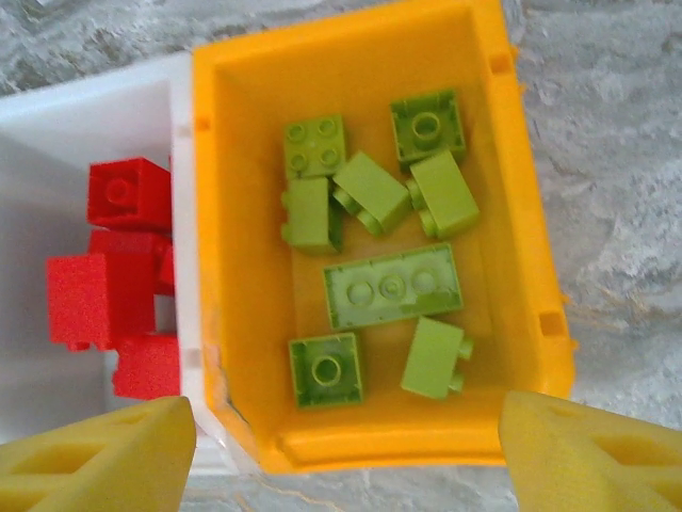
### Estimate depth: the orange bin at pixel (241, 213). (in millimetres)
Approx. 172 millimetres.

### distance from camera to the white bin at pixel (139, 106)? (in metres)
Approx. 0.186 metres.

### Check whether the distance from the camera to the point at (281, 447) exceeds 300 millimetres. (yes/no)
No.

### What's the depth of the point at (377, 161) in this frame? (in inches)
Approx. 8.7 inches.

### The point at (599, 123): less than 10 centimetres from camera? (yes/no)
No.

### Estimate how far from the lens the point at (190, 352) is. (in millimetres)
Approx. 151 millimetres.

